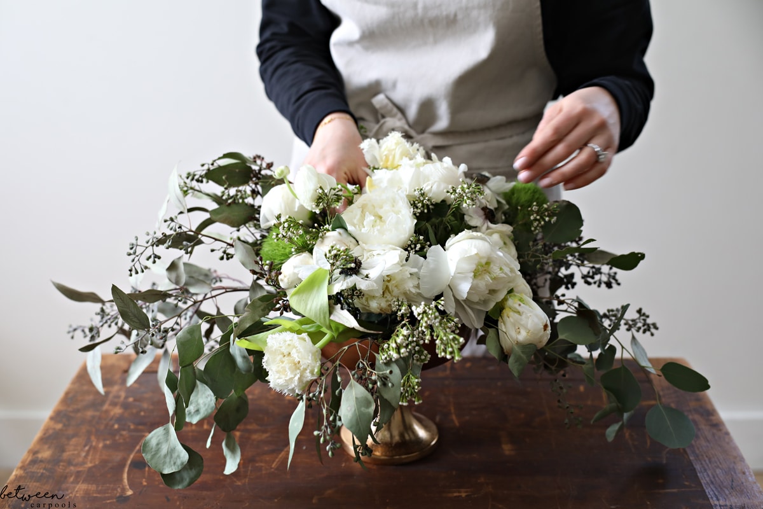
the floral arrangement at x=361, y=298 distance to camera = 0.866 metres
spatial distance the white ranunculus at x=381, y=218 to the floral arrangement at x=361, y=298 = 0.079 metres
viewer distance to the green leaf at x=295, y=428 = 0.887 metres
